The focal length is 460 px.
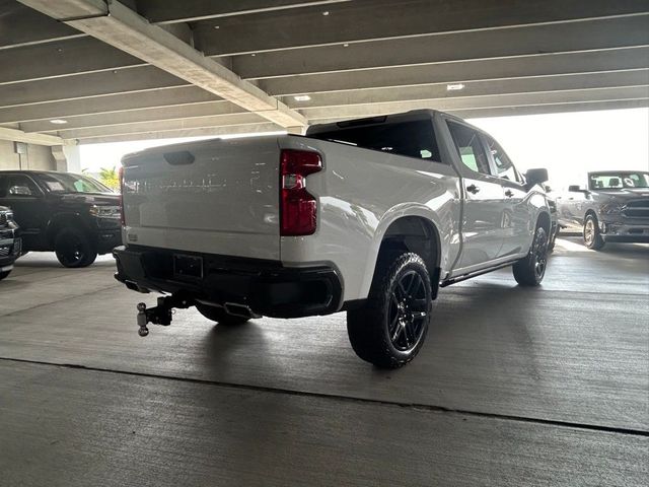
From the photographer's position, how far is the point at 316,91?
1461cm

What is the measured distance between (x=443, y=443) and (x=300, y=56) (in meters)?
11.8

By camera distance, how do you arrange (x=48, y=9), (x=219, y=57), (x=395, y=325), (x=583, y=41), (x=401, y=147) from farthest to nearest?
(x=219, y=57) → (x=583, y=41) → (x=48, y=9) → (x=401, y=147) → (x=395, y=325)

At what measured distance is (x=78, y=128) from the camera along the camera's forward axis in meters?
21.5

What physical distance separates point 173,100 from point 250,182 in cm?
1501

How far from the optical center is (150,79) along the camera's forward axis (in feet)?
44.9

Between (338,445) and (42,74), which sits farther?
(42,74)

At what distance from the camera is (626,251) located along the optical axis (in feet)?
34.9

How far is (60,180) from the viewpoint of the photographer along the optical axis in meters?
9.41

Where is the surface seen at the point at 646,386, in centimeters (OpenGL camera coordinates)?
(217, -96, -307)

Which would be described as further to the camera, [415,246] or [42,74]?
[42,74]

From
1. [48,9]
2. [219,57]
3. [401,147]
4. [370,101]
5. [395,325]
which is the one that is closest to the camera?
[395,325]

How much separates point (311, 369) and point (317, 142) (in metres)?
1.72

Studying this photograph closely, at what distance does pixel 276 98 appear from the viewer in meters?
16.1

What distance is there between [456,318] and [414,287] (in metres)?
1.54

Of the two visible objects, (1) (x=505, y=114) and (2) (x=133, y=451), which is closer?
(2) (x=133, y=451)

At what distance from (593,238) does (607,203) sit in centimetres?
111

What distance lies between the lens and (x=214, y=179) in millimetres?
2803

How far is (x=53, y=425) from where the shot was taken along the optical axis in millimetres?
2625

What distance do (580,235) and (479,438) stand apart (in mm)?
14258

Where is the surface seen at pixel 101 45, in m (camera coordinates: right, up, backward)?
(-5.65, 5.03, -11.56)

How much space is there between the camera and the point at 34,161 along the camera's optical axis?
2523cm

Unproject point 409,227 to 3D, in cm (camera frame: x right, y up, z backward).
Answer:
(67, 12, -360)
